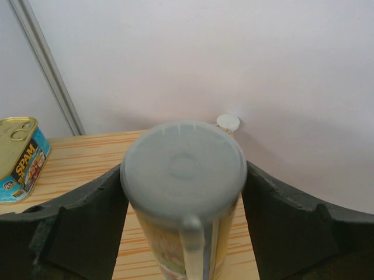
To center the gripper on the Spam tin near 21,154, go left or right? For the Spam tin near 21,154, it's left.
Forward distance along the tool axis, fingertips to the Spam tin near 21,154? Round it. Approx. 0.07 metres.
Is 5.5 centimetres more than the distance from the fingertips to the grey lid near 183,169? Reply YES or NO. YES
